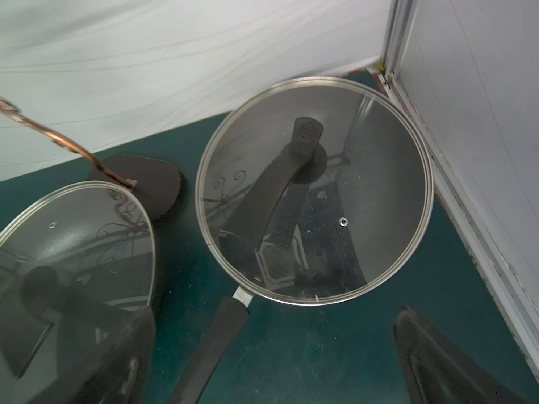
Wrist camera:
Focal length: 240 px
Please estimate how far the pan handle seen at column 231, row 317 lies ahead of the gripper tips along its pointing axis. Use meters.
0.122 metres
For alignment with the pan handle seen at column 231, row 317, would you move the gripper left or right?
left
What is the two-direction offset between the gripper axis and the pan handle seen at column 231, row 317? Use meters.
left by 0.043 metres, then down by 0.163 metres
